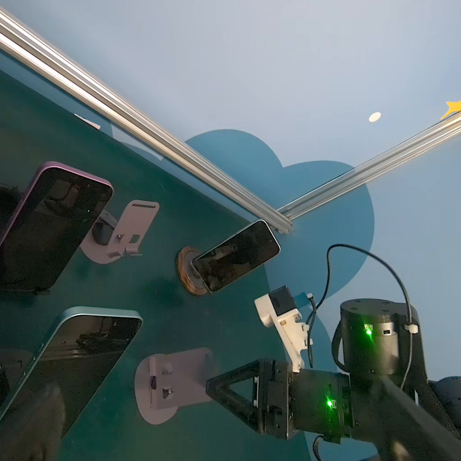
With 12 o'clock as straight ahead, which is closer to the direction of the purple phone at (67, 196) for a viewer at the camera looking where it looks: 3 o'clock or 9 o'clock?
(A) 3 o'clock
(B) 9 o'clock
(B) 9 o'clock
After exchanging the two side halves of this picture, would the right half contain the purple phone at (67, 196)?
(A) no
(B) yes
(B) yes
